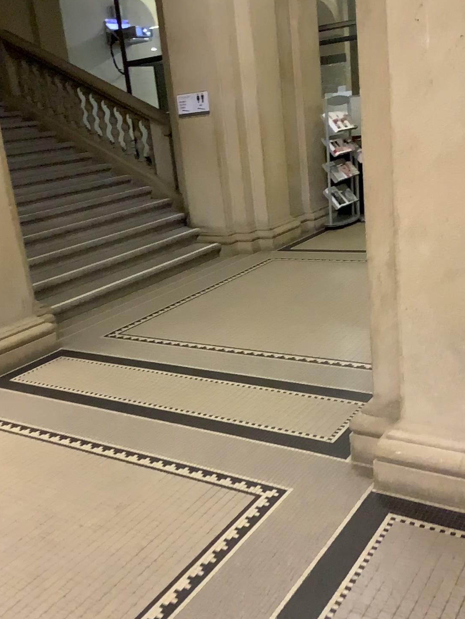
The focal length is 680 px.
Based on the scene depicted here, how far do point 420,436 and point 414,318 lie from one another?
20.0 inches

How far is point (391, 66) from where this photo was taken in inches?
98.0

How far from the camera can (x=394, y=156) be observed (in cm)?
259

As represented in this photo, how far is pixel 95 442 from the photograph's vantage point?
358cm

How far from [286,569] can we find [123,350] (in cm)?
282

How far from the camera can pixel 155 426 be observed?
3.70 meters

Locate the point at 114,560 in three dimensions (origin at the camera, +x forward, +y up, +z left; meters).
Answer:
(2.57, -0.96, 0.45)

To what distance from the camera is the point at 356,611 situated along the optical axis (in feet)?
7.21

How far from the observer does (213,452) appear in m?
3.35

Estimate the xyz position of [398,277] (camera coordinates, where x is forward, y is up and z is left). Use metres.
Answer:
(2.69, 0.13, -0.65)

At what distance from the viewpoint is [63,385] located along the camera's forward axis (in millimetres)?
4405

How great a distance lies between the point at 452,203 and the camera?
8.07 feet

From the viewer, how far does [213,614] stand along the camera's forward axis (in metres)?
2.24

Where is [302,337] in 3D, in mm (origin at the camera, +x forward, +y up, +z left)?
(4695, -195, -484)

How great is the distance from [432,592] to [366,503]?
1.91 feet

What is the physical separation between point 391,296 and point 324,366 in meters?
1.51

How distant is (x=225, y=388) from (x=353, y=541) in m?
1.70

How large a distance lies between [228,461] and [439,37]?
2.03 m
